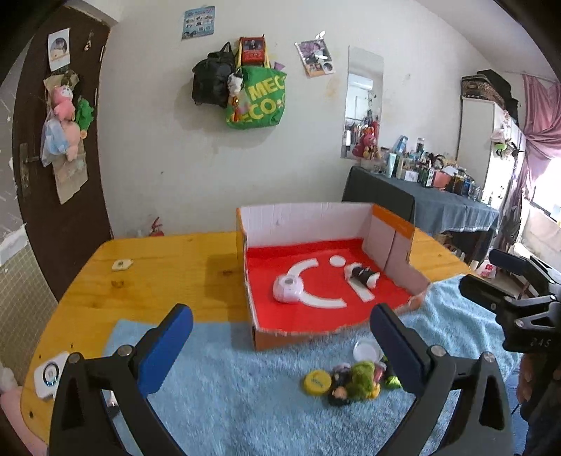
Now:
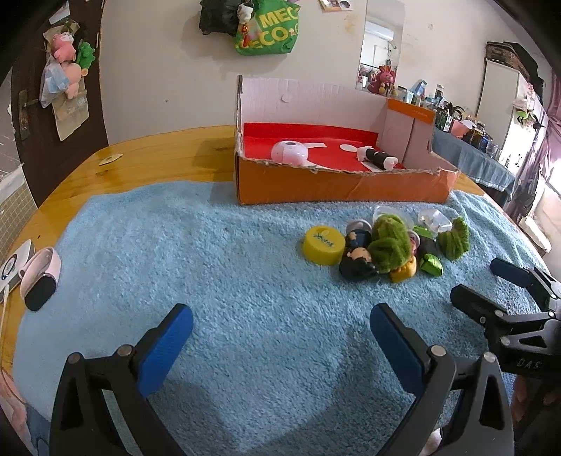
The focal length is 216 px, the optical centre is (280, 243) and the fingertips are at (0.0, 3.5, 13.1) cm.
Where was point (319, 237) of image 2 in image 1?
[314, 380]
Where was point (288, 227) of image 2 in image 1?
[292, 370]
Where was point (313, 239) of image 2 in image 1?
[310, 382]
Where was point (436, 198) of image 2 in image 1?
[411, 308]
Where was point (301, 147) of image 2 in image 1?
[297, 284]
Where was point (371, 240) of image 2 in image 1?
[348, 380]
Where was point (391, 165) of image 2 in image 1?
[373, 283]
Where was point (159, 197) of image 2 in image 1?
[189, 339]
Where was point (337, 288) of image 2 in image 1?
[326, 410]
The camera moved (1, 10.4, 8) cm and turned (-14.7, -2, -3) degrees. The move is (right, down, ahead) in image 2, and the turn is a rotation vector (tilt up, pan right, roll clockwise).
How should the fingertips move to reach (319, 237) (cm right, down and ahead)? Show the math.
In image 1: (314, 380)
Lens distortion: too large to triangulate
Depth by eye ≈ 15.5 cm
Right of the camera = (x - centre x) · depth / focal length = (319 - 280) · 15.5 / 216 = 2.8 cm
Down from the camera = (y - centre y) · depth / focal length = (237 - 243) · 15.5 / 216 = -0.4 cm
Offset = (right, down, depth) - fingertips = (2.8, -0.4, 15.5) - (0.0, 3.5, 13.1) = (2.8, -3.9, 2.4) cm
Would closing now pinch that exact spot? no
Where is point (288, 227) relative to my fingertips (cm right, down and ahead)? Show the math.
In image 1: (292, 370)
Lens distortion: too large to triangulate
Depth by eye ≈ 17.6 cm
Right of the camera = (x - centre x) · depth / focal length = (288 - 280) · 17.6 / 216 = 0.7 cm
Down from the camera = (y - centre y) · depth / focal length = (227 - 243) · 17.6 / 216 = -1.3 cm
Offset = (right, down, depth) - fingertips = (0.7, -1.3, 17.6) - (0.0, 3.5, 13.1) = (0.7, -4.8, 4.5) cm
Would closing now pinch that exact spot? no
